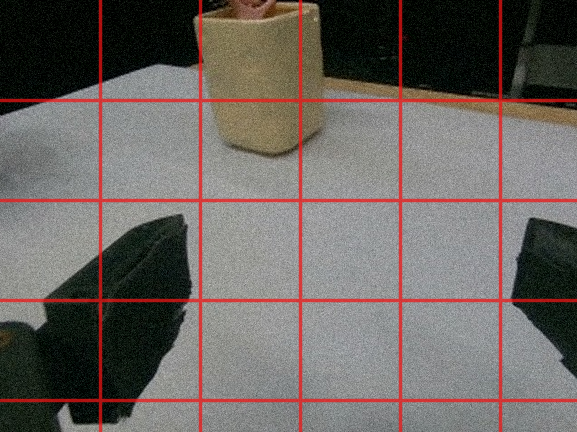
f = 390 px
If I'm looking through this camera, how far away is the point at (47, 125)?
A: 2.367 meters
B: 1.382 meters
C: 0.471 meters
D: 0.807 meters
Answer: C
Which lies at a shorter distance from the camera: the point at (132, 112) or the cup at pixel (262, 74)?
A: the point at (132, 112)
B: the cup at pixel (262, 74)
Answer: B
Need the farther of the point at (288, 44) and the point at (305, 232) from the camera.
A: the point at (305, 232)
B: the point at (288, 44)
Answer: B
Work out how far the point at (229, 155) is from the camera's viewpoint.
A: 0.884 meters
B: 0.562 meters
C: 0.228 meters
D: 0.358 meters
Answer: D
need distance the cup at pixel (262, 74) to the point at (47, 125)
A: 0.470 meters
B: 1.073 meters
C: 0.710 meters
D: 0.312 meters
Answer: D
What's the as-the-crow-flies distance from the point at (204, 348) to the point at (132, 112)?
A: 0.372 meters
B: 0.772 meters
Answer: A
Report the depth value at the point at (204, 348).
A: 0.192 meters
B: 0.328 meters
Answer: A
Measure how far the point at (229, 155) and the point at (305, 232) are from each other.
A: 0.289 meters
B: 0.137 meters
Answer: B
